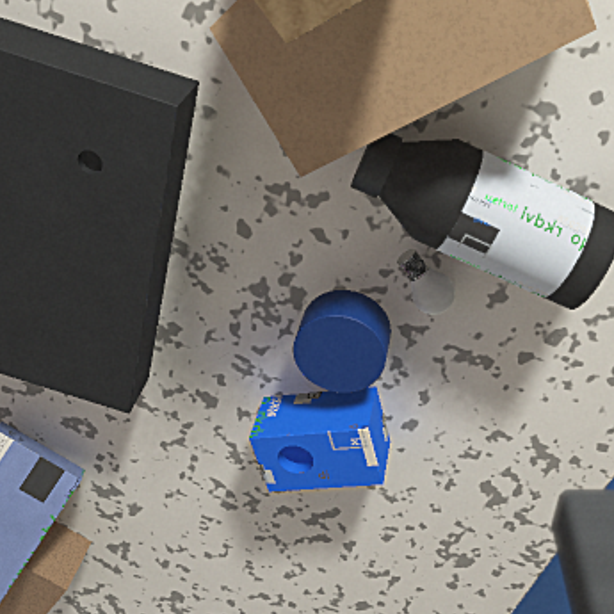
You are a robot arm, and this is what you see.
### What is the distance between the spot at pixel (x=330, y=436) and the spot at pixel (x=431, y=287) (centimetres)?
10.5 centimetres.

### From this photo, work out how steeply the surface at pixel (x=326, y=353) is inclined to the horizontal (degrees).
0°.

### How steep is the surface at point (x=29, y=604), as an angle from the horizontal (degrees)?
0°.

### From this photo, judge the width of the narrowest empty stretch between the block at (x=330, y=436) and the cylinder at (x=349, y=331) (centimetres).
1.7 centimetres.

